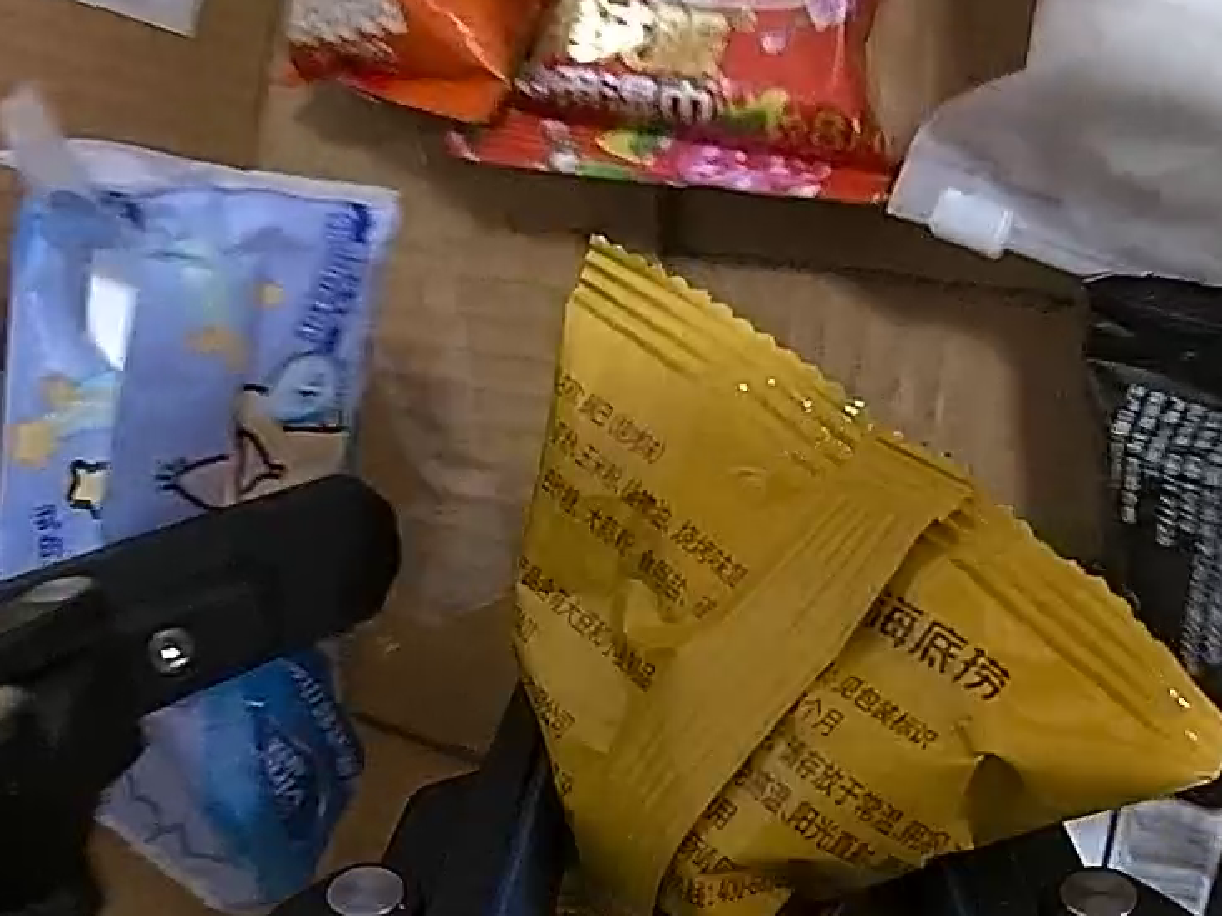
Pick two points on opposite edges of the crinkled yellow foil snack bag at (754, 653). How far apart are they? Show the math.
Actual size: about 4.9 cm
Endpoints: (572, 827), (953, 465)
Size in the image = sqrt((953 - 572)^2 + (827 - 465)^2) = 526 px
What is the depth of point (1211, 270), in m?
0.130
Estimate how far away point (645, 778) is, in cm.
8.9
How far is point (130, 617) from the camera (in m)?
0.089
